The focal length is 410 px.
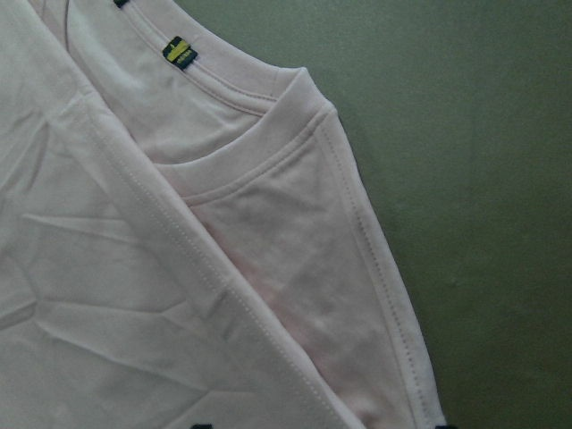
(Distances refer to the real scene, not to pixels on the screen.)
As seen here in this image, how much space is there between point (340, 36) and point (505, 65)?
0.219ft

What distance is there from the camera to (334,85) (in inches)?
6.93

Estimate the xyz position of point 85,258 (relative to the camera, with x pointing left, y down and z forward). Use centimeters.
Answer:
(10.0, 2.3, 20.6)

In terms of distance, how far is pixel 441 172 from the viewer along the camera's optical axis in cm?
16.0

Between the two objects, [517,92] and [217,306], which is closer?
[517,92]

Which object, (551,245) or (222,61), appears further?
(222,61)

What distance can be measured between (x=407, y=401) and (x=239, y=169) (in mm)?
116

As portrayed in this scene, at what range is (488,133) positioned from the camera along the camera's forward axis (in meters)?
0.156

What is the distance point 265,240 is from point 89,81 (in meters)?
0.129

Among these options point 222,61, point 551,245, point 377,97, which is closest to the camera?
point 551,245

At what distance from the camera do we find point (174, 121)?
0.647 feet

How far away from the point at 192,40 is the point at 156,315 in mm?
131

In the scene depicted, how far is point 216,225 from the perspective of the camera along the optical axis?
18.6cm

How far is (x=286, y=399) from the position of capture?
6.62 inches

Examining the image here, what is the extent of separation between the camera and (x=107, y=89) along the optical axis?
0.212 m

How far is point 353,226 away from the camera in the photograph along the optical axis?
168 millimetres

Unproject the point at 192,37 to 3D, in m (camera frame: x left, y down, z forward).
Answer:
(0.046, -0.085, 0.199)

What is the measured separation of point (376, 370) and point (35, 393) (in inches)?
6.76

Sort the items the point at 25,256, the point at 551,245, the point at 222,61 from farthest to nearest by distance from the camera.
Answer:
1. the point at 25,256
2. the point at 222,61
3. the point at 551,245

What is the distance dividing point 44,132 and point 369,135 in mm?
172

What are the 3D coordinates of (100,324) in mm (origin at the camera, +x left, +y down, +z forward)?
(90, 54, 199)

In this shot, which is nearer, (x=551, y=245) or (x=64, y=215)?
(x=551, y=245)

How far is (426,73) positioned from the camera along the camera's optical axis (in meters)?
0.165
